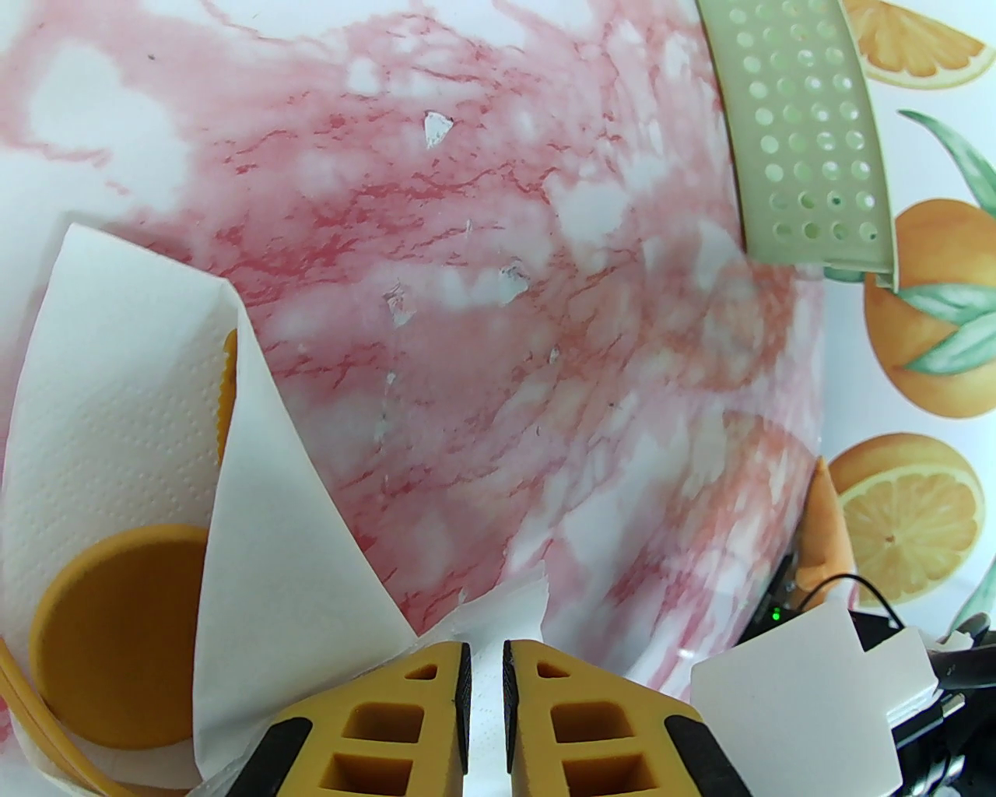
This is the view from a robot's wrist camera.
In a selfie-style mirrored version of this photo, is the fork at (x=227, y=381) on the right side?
yes

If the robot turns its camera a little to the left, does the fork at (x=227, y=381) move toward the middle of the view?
yes

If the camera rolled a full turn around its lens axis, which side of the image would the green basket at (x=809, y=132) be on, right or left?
right

